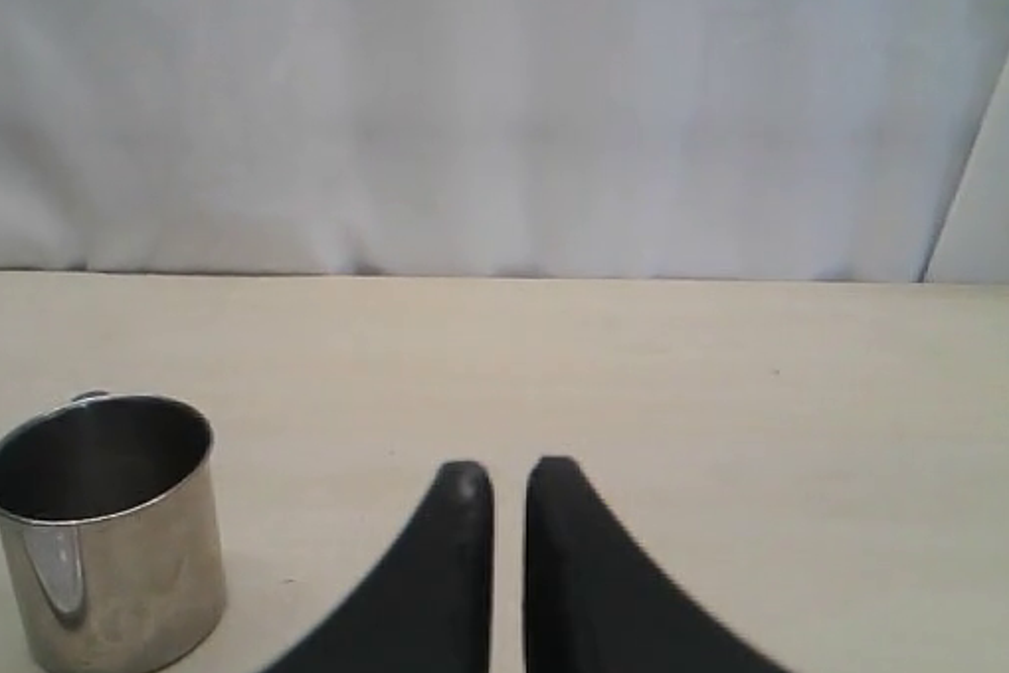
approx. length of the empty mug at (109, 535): 11.3 centimetres
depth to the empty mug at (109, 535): 35.0 centimetres
